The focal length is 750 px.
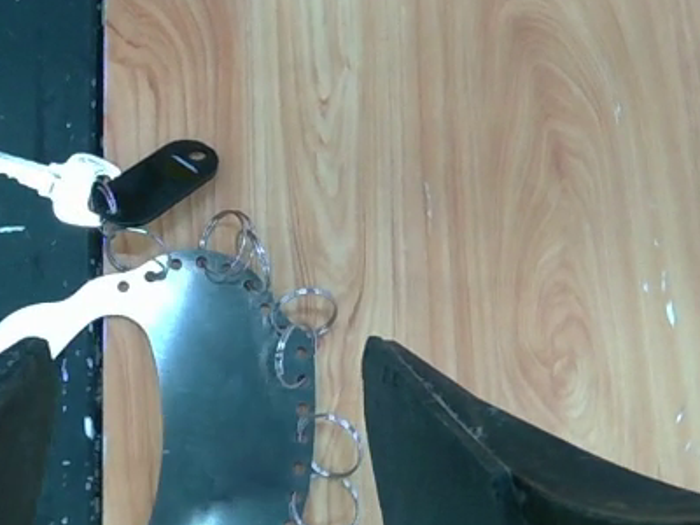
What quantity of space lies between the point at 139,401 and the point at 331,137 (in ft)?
0.385

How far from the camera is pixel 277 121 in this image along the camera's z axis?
274 millimetres

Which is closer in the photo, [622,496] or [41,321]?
[622,496]

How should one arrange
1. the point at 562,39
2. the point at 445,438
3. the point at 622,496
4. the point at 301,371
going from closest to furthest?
the point at 622,496, the point at 445,438, the point at 301,371, the point at 562,39

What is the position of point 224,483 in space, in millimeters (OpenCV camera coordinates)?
(-42, 73, 244)

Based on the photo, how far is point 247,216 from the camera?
0.264m

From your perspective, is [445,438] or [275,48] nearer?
[445,438]

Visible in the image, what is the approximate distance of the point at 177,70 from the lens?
0.266m

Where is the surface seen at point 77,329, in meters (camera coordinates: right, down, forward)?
(-0.090, 0.022, 0.238)

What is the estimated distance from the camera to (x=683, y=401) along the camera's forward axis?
30.2cm

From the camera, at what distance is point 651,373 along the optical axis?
0.985ft

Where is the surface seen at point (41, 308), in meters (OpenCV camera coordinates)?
(-0.102, 0.015, 0.235)

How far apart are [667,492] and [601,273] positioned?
0.228 meters

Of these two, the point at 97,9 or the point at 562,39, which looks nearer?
the point at 97,9

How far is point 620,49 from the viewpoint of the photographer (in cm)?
32.2

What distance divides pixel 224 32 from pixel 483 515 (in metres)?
0.227

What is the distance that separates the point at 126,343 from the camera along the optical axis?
0.802 feet

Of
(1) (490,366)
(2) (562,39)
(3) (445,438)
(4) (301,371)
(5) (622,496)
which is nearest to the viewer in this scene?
(5) (622,496)

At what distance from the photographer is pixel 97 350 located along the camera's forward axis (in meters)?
0.240

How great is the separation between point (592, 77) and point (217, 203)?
0.518ft

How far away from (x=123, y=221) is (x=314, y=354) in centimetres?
8.0

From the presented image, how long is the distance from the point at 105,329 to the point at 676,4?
10.36 inches

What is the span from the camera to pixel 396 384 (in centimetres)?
12.6
